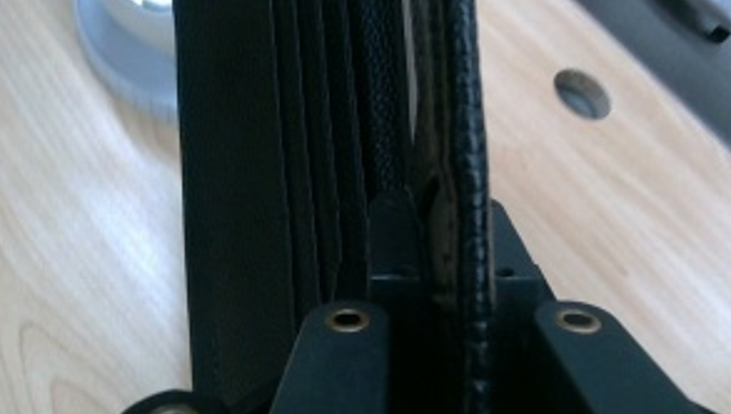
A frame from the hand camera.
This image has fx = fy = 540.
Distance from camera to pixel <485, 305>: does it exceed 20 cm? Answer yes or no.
no

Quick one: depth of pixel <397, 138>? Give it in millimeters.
137 mm

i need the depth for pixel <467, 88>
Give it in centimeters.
7.5 cm

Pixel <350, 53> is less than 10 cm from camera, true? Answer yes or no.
no

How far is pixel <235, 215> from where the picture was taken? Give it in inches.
7.2 in

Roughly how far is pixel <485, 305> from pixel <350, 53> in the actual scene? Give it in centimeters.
10.2 cm

